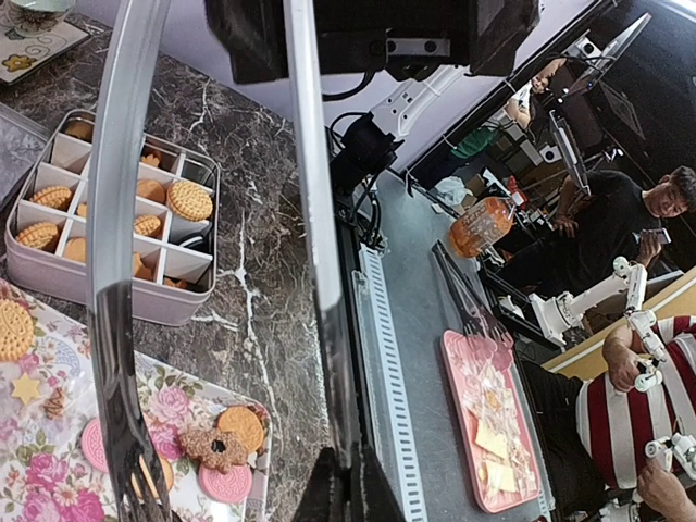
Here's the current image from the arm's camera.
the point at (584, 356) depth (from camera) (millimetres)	2013
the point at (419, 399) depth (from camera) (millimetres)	471
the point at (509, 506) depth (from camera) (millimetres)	437
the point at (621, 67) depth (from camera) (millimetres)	3557
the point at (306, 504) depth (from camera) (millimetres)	64
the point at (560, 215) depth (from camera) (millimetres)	1578
